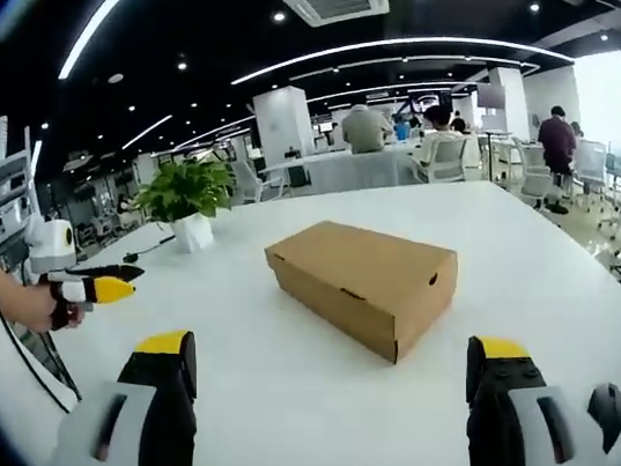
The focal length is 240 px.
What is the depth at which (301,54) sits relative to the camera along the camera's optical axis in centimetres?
369.9

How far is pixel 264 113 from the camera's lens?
17.313ft

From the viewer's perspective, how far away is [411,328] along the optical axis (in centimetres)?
25.8

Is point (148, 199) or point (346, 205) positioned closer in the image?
point (148, 199)

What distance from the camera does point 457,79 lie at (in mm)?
5159

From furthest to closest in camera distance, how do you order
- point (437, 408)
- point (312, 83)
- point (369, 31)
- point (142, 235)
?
point (312, 83)
point (369, 31)
point (142, 235)
point (437, 408)

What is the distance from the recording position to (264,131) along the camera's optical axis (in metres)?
5.41

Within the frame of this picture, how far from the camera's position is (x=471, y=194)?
76.5 centimetres

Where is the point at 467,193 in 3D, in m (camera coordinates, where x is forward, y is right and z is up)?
(0.784, 0.599, 0.150)

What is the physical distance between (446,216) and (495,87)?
3.47 m

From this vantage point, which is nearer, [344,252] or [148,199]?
[344,252]

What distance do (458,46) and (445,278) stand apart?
591.9cm

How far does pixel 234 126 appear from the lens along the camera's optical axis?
19.215 feet

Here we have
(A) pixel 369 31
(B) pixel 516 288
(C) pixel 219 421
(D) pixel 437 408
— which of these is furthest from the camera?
(A) pixel 369 31

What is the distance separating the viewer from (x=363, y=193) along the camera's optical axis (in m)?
1.06

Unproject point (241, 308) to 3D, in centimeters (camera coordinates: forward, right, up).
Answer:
(44.8, -13.6, -14.7)

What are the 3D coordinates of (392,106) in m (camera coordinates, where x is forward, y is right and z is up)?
(5.877, 2.259, 3.526)

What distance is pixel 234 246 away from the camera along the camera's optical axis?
30.38 inches

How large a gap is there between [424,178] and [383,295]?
7.944 feet

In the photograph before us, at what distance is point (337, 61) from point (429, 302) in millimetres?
5801

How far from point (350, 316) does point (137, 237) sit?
1526mm

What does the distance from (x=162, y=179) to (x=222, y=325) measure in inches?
22.26

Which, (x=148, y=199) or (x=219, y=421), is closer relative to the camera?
(x=219, y=421)
